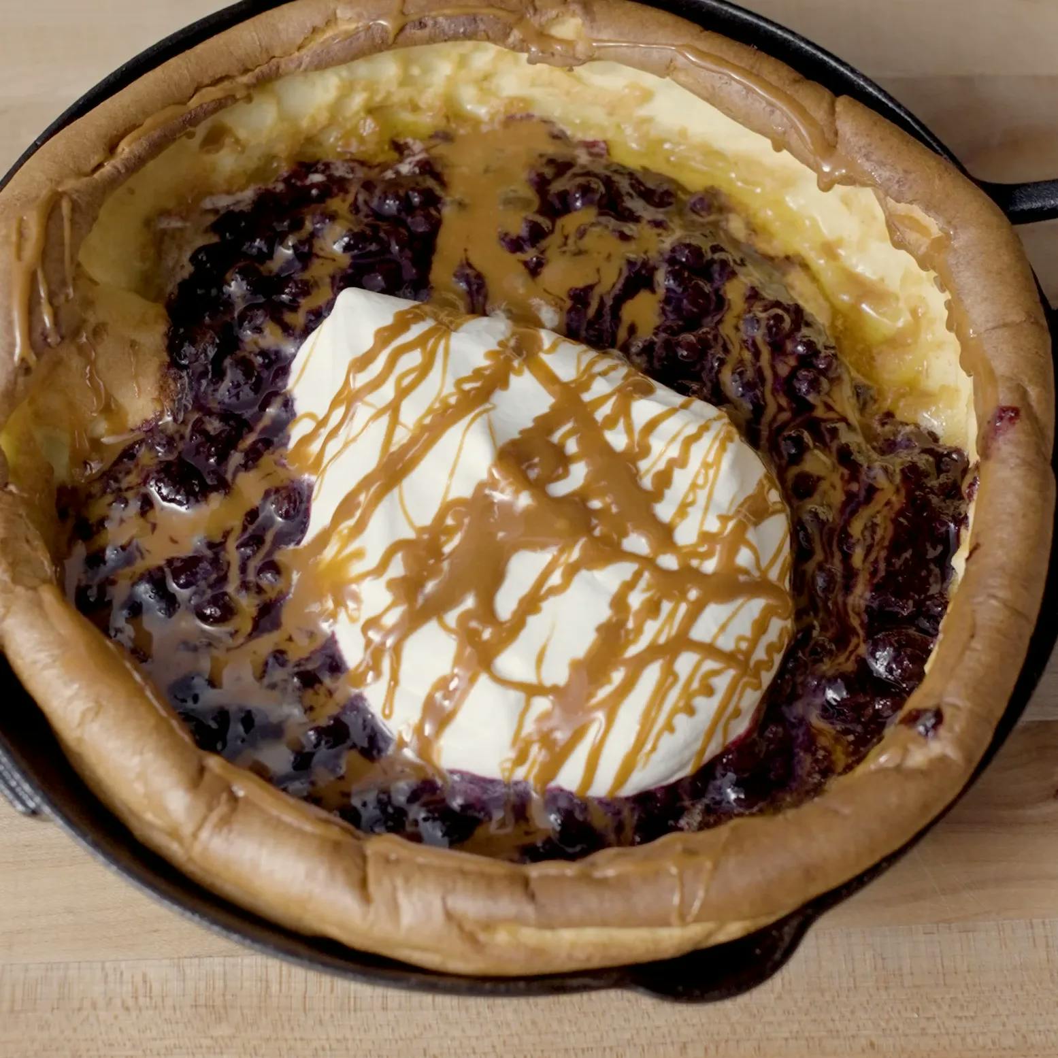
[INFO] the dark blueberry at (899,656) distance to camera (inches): 16
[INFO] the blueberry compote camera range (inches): 17
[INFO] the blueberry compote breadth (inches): 8
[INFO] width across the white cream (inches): 5
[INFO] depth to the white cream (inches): 15
